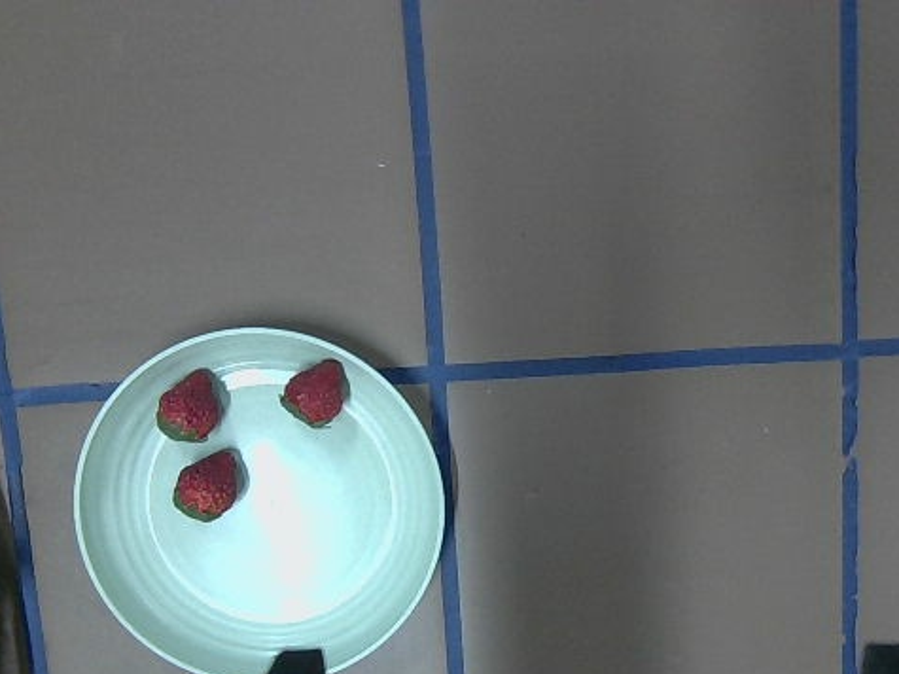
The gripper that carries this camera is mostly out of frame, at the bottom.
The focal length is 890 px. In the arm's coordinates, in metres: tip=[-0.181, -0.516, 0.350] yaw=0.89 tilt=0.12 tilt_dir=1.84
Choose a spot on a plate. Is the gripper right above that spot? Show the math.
Plate: pixel (320, 559)
Where the gripper would land: (519, 454)
Error right in the picture: about -0.113 m
Error up in the picture: about -0.056 m
Picture right, in the arm's axes = (cos(yaw), sin(yaw)) = (cos(0.89), sin(0.89)) = (0.629, 0.777)
Picture up, in the arm's axes = (-sin(yaw), cos(yaw)) = (-0.777, 0.629)
Move = error right * picture right + error up * picture up = -0.113 * (0.629, 0.777) + (-0.056) * (-0.777, 0.629) = (-0.028, -0.123) m
Target = tip + move = (-0.181, -0.516) + (-0.028, -0.123) = (-0.209, -0.639) m
Length of the move = sqrt((-0.028)^2 + (-0.123)^2) = 0.126 m
Lined up (within 0.02 m)? 0.126 >= 0.02, so no
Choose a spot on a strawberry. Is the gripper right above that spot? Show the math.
Strawberry: pixel (317, 392)
Where the gripper would land: (519, 454)
Error right in the picture: about -0.106 m
Error up in the picture: about 0.037 m
Picture right, in the arm's axes = (cos(yaw), sin(yaw)) = (cos(0.89), sin(0.89)) = (0.629, 0.777)
Picture up, in the arm's axes = (-sin(yaw), cos(yaw)) = (-0.777, 0.629)
Move = error right * picture right + error up * picture up = -0.106 * (0.629, 0.777) + 0.037 * (-0.777, 0.629) = (-0.095, -0.059) m
Target = tip + move = (-0.181, -0.516) + (-0.095, -0.059) = (-0.276, -0.575) m
Length of the move = sqrt((-0.095)^2 + (-0.059)^2) = 0.112 m
Lined up (within 0.02 m)? 0.112 >= 0.02, so no
